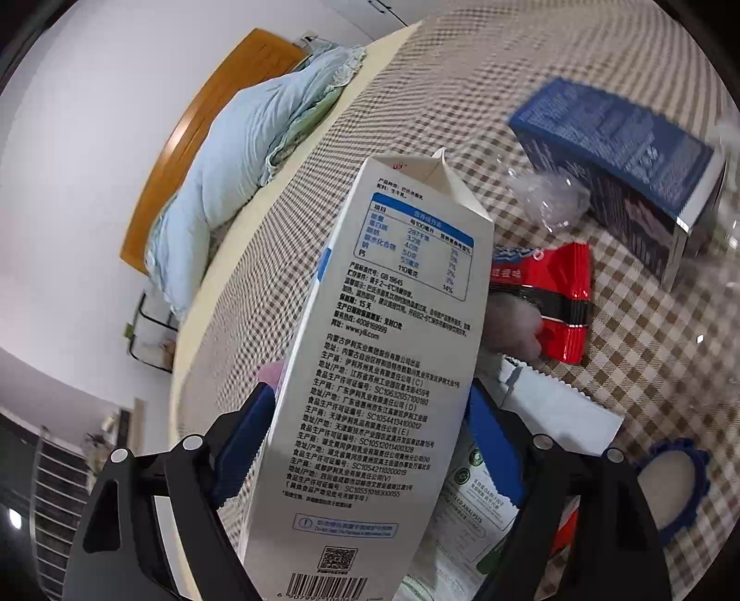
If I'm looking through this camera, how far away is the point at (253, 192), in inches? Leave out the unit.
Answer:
37.5
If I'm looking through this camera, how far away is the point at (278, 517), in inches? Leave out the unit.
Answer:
3.1
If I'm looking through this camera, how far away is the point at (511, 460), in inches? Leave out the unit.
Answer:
2.6
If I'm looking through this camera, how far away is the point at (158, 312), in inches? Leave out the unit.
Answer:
61.1
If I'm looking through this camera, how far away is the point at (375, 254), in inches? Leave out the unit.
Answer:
4.3
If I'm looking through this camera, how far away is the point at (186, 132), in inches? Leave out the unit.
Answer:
48.2
